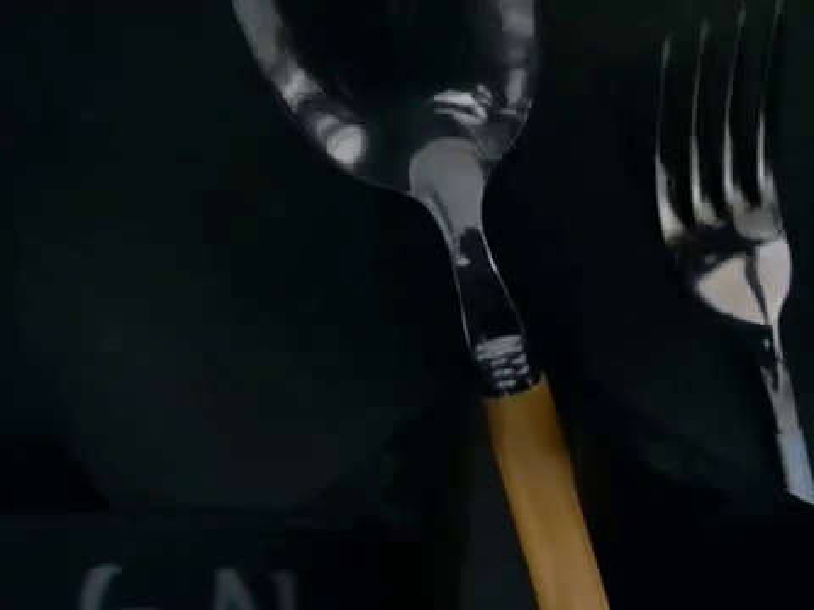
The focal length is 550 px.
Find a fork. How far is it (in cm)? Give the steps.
Location: (724, 243)
Edge pixels: (674, 260), (789, 252)
Size in the image = √((789 - 674)² + (260 - 252)²) = 115 px
Physical size ≈ 2.1 cm
Distance = focal length · physical size / size in the image = 550 · 2.1 / 115 = 10.0 cm
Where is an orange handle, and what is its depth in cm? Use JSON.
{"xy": [526, 429], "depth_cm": 10.0}
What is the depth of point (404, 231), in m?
0.097
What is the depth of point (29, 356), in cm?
10.2
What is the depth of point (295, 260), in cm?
9.8
